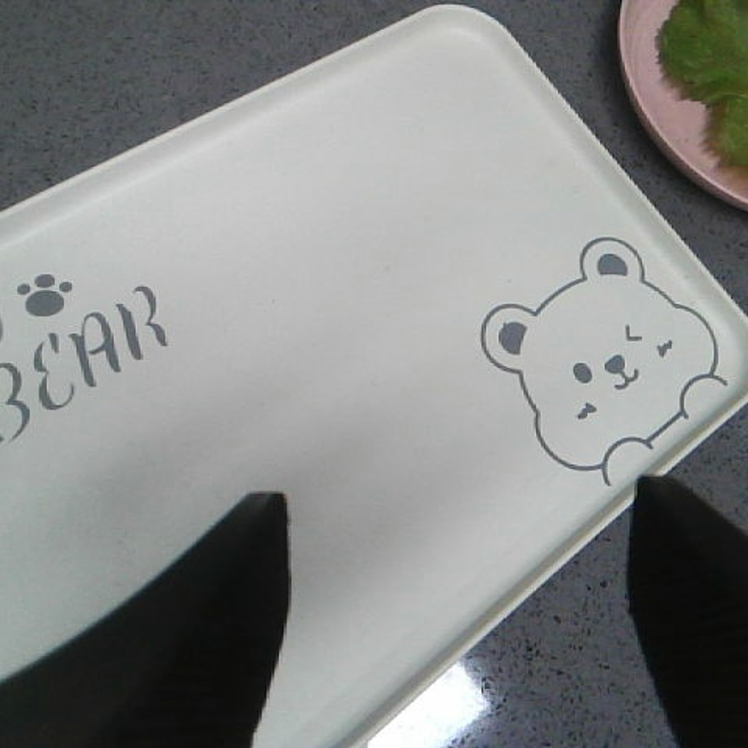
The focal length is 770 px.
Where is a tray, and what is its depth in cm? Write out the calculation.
Location: (377, 295)
Endpoints: (84, 173), (475, 641)
Size in the image = √((475 − 84)² + (641 − 173)²) = 610 px
Physical size ≈ 27.0 cm
Distance = focal length × physical size / size in the image = 770 × 27.0 / 610 = 34.1 cm
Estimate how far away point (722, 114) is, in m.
0.451
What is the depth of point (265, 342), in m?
0.351
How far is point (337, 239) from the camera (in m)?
0.374
